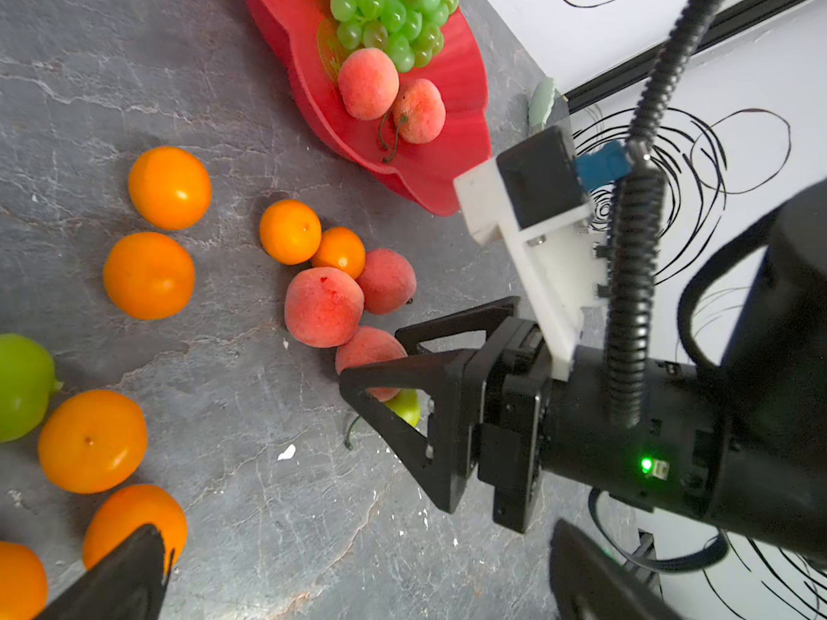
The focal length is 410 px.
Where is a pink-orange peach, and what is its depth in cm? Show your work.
Position in the image: (389, 277)
Edge pixels: (377, 249), (395, 309)
Size in pixels = √((395 - 377)² + (309 - 249)²) = 63 px
Actual size ≈ 3.7 cm
Distance from the camera = focal length · actual size / size in pixels = 410 · 3.7 / 63 = 24.1 cm
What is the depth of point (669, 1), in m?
0.63
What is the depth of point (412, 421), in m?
0.25
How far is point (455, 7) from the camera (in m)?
0.33
